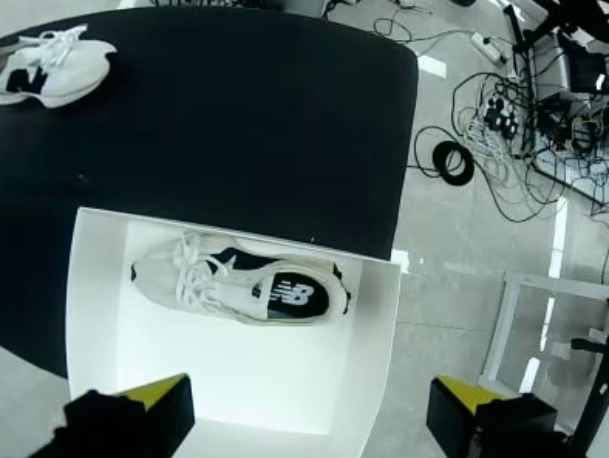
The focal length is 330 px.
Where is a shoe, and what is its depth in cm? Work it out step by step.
Position in the image: (198, 273)
Edges: (233, 317), (247, 251)
Apparent span = √((247 - 233)² + (317 - 251)²) = 67 px
Actual span ≈ 8.4 cm
Distance from the camera = focal length × actual span / apparent span = 330 × 8.4 / 67 = 41.4 cm
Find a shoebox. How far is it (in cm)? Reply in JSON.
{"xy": [288, 398], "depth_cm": 48.2}
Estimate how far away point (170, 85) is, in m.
0.434
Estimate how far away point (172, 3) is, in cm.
93.9
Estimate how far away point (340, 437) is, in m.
0.437
